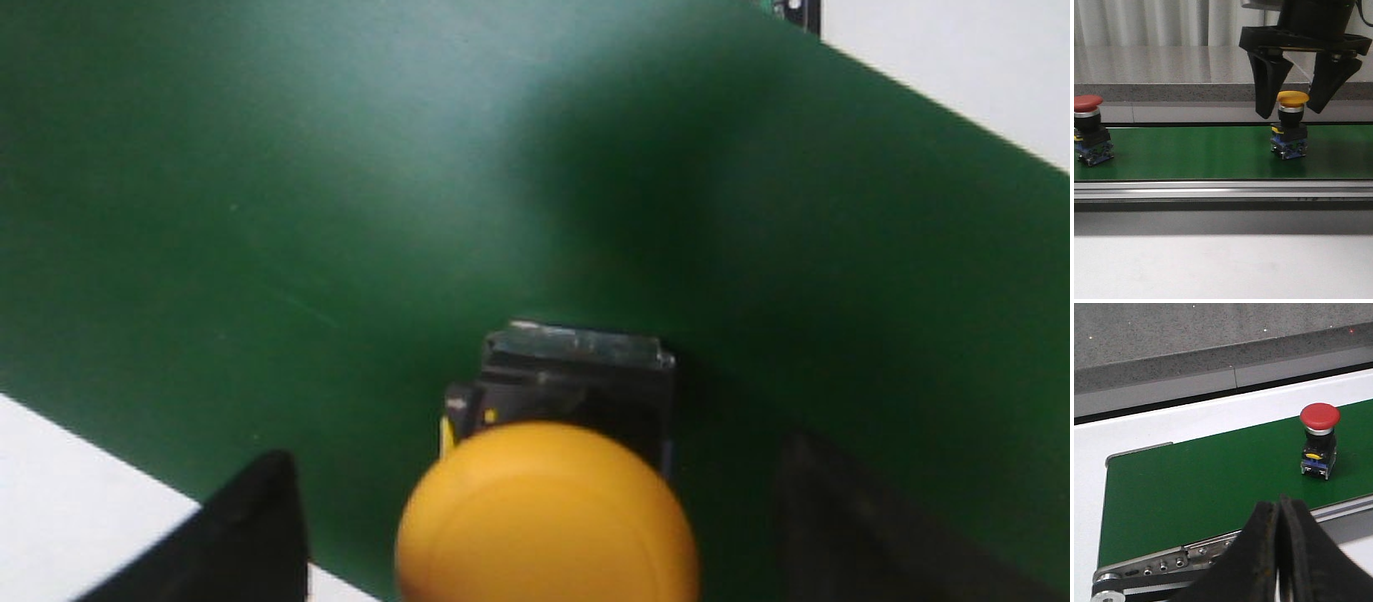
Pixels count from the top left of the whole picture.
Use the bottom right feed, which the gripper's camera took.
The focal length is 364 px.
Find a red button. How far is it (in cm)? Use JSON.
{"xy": [1320, 416], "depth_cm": 33.4}
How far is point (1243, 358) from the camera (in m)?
0.601
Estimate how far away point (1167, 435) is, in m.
0.567
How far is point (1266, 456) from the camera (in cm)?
42.1
